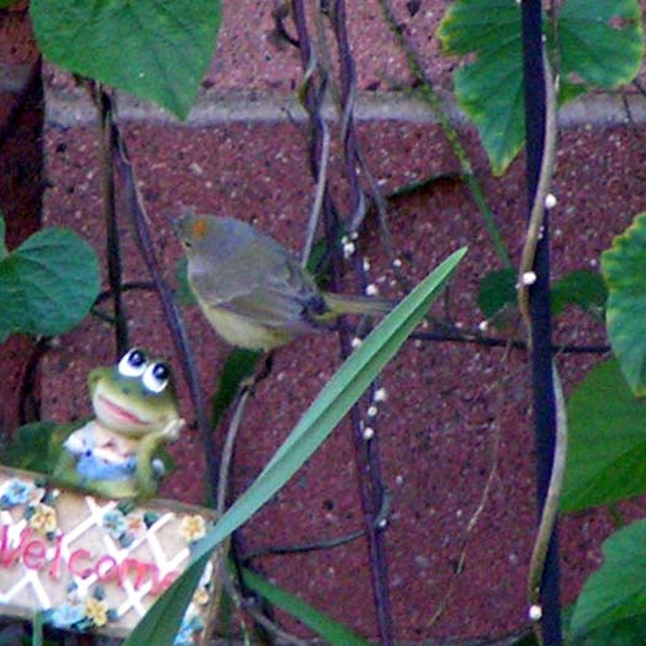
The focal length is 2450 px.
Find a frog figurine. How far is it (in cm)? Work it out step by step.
Position in the image: (121, 430)
Opposite edges: (90, 491), (156, 360)
Apparent span = √((156 - 90)² + (491 - 360)²) = 147 px
Physical span ≈ 6.6 cm
Distance = focal length · physical span / apparent span = 2450 · 6.6 / 147 = 110.0 cm
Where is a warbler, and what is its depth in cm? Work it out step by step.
Position in the image: (258, 286)
Opposite edges: (175, 227), (385, 313)
Apparent span = √((385 - 175)² + (313 - 227)²) = 227 px
Physical span ≈ 12.4 cm
Distance = focal length · physical span / apparent span = 2450 · 12.4 / 227 = 133.8 cm
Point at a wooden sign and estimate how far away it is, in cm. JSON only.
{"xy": [76, 556], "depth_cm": 108.5}
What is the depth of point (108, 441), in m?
1.099
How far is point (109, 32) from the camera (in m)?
1.152
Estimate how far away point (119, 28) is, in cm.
115.3
